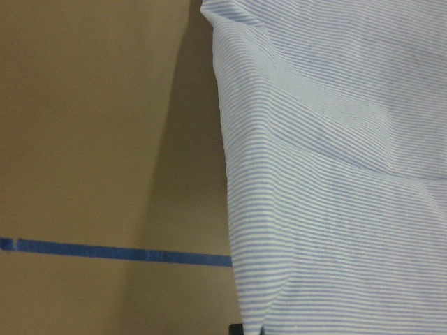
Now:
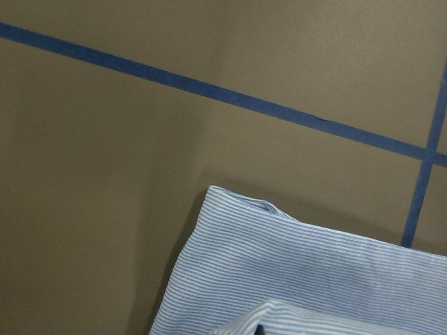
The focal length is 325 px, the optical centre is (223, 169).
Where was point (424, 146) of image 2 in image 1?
out of view
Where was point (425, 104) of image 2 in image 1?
out of view
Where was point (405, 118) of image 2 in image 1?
out of view
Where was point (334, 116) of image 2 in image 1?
out of view
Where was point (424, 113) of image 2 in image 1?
out of view
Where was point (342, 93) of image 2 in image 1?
out of view
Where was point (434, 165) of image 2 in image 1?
out of view
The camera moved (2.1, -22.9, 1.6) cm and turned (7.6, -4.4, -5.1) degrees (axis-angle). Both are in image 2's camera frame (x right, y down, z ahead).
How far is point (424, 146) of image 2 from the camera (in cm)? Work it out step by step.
In image 1: out of view, so can't triangulate
Depth ≈ 26.1 cm
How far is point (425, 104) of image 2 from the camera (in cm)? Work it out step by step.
In image 1: out of view, so can't triangulate
Depth ≈ 26.0 cm
